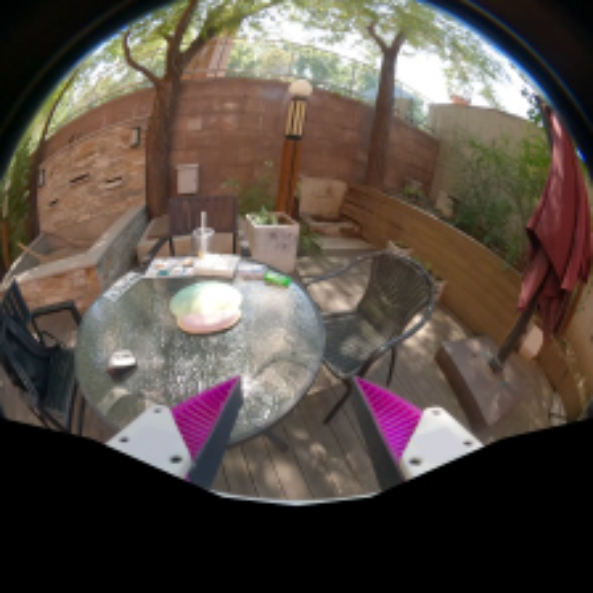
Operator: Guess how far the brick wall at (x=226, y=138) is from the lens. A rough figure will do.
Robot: around 2.78 m
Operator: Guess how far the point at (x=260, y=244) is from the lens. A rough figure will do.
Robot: around 2.05 m
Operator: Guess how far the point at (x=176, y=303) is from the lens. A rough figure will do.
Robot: around 0.65 m
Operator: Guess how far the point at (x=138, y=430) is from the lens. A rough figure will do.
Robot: around 0.07 m
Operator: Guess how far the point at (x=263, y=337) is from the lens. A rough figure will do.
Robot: around 0.59 m
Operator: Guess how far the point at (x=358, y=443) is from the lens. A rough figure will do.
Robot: around 1.01 m
